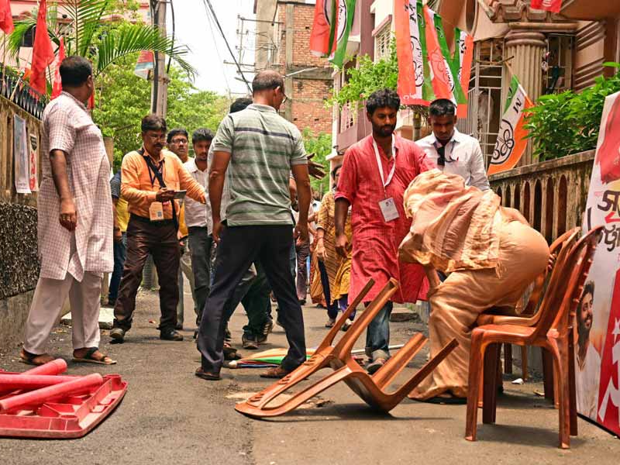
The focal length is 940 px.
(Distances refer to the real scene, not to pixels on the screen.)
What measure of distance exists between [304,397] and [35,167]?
16.1ft

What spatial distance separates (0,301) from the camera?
7.37 m

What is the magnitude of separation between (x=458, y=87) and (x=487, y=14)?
2.73 m

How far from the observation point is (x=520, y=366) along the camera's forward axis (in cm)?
784

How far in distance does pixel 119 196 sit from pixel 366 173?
13.3 feet

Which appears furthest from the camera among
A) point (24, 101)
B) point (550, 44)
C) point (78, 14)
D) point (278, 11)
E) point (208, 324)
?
point (278, 11)

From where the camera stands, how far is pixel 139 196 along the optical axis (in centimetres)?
863

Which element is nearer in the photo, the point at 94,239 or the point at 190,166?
the point at 94,239

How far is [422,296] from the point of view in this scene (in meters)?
7.07

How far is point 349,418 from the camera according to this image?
533cm

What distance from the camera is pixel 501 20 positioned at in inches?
633

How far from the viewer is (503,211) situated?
5.82 metres

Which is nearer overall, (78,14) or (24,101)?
(24,101)

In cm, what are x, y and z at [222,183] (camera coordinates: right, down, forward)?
(-61, -34, 655)

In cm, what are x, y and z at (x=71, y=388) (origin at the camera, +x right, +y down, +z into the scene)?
(-126, 82, 495)

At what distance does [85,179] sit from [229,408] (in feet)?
7.38

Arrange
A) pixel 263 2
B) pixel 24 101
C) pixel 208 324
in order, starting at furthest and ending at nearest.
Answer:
pixel 263 2 → pixel 24 101 → pixel 208 324

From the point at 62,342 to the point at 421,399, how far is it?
12.3ft

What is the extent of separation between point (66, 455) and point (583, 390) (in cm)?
297

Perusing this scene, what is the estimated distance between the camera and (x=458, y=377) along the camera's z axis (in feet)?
19.0

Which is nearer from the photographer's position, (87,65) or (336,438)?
(336,438)

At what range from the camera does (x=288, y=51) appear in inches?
2124

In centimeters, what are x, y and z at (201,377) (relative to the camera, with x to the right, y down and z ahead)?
(-75, 101, 652)
